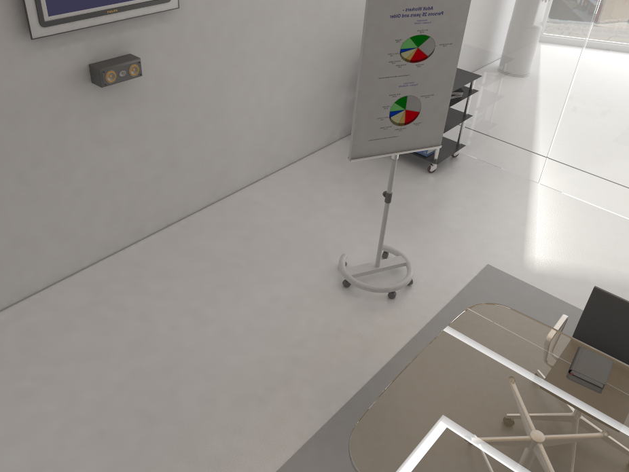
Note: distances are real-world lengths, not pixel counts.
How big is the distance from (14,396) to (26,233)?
1018 millimetres

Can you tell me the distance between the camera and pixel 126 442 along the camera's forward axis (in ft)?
10.5

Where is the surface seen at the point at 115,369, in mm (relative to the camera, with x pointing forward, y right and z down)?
(3584, -1177, 789)

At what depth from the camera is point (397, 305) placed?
13.8 feet

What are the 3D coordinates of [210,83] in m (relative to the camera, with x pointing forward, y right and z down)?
(4.48, -0.78, -1.13)

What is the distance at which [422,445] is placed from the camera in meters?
2.44

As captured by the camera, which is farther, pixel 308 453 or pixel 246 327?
pixel 246 327

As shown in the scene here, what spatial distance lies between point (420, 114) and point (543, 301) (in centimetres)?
169

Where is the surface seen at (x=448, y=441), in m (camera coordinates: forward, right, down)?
(2.47, 0.55, 0.84)

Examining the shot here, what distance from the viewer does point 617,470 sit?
2.41m

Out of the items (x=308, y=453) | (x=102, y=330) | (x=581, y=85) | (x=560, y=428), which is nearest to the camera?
(x=560, y=428)

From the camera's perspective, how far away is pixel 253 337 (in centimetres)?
386

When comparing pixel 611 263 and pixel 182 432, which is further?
pixel 611 263

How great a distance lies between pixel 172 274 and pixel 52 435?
1414 millimetres

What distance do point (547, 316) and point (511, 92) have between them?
2.32 metres

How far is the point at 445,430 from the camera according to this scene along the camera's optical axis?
8.24 ft

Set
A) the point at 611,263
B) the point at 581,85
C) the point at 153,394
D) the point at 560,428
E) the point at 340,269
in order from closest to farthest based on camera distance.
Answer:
the point at 560,428 → the point at 153,394 → the point at 340,269 → the point at 611,263 → the point at 581,85

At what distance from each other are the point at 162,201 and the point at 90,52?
1311mm

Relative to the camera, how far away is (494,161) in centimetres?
594

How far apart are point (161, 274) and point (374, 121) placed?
1.88 metres

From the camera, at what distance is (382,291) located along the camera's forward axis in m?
4.17

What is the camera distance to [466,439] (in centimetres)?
248
